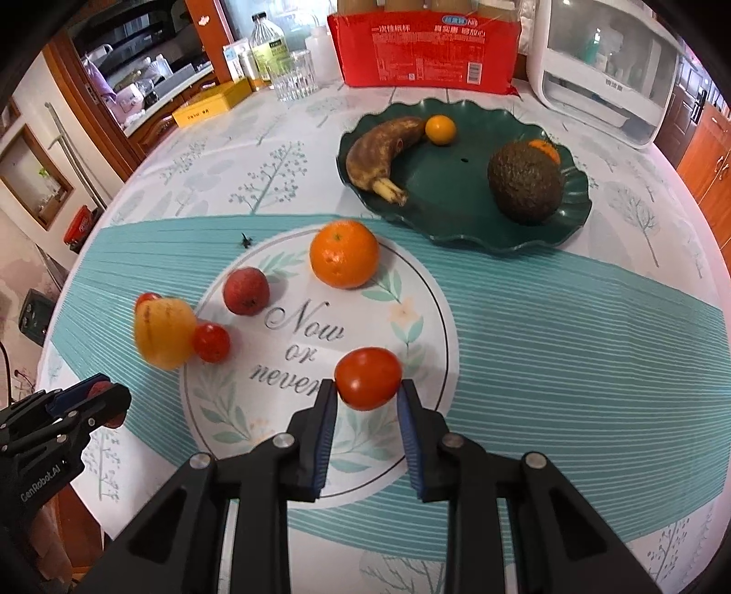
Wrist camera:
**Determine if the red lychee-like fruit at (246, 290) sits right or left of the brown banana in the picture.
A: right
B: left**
B

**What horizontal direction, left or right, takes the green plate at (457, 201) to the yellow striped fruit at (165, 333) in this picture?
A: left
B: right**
A

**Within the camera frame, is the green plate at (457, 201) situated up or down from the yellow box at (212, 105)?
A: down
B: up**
A

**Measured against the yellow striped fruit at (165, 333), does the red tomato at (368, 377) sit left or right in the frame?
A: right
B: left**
A

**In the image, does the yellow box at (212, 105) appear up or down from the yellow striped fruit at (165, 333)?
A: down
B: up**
B

